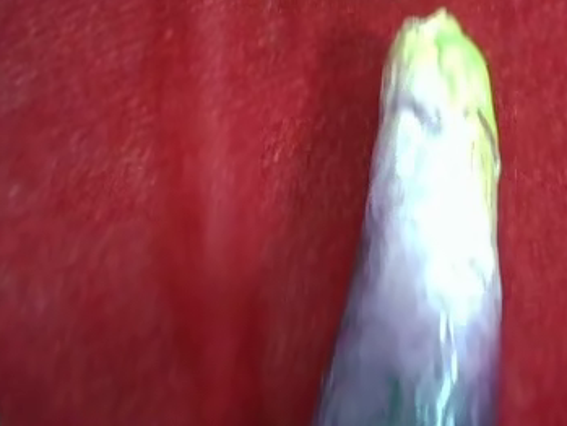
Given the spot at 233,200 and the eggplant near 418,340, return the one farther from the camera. the spot at 233,200
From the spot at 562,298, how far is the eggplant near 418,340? 5 cm
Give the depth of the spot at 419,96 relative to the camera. 21 cm
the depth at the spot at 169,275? 24 cm
